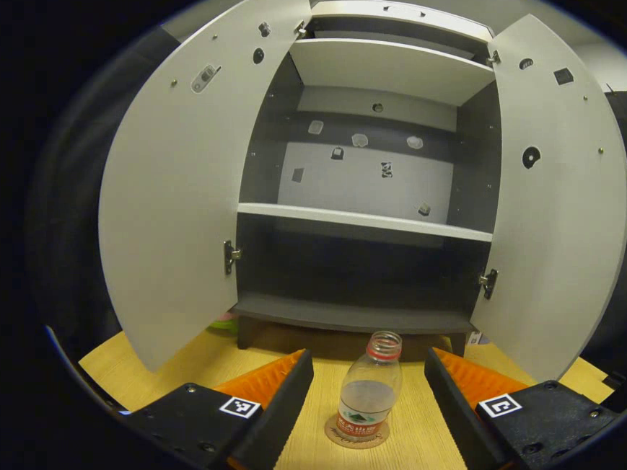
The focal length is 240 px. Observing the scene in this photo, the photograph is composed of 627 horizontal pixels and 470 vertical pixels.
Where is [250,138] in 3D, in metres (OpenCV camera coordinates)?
(-0.120, -0.189, 0.366)

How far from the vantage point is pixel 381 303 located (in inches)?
16.81

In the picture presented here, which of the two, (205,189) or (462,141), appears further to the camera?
(462,141)

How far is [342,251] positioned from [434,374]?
50.0 centimetres

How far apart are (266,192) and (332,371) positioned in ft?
1.558

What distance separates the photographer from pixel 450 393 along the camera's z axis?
0.235 feet

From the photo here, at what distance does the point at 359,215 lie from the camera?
14.74 inches

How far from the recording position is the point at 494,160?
33.6cm

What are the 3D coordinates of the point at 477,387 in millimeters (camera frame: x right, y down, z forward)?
(74, 87, 67)

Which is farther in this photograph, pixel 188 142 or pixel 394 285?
pixel 394 285

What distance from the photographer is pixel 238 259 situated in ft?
1.269

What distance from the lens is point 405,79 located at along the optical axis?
0.465 m

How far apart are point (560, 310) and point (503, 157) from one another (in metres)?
0.316

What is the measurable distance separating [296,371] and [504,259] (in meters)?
0.356

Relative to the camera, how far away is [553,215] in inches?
6.77

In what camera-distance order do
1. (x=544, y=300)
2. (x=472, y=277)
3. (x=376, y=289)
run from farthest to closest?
(x=376, y=289) → (x=472, y=277) → (x=544, y=300)

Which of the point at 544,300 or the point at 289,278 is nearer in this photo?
the point at 544,300

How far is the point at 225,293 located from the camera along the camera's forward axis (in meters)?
0.357

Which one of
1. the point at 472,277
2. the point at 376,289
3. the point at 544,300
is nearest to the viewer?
the point at 544,300

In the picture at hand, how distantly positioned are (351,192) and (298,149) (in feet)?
0.688

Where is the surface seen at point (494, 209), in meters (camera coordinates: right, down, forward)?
(0.333, -0.060, 0.332)

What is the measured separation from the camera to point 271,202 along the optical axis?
0.608 m

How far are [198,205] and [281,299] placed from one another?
0.252 m
